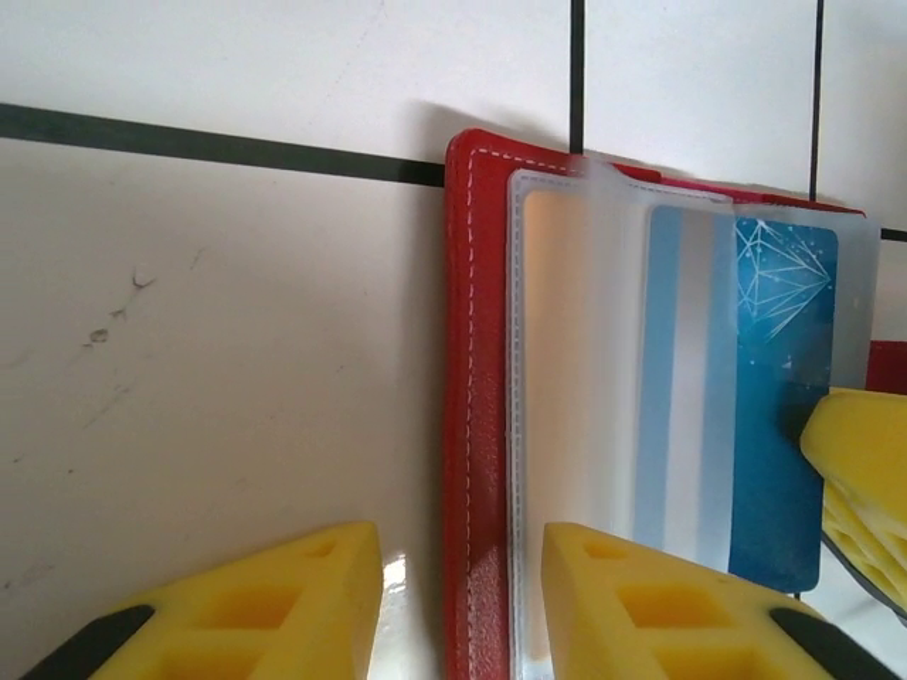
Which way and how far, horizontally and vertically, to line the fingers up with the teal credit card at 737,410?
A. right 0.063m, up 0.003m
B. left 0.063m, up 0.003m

A. right 0.063m, up 0.003m

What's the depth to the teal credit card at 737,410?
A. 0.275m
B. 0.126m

B. 0.126m

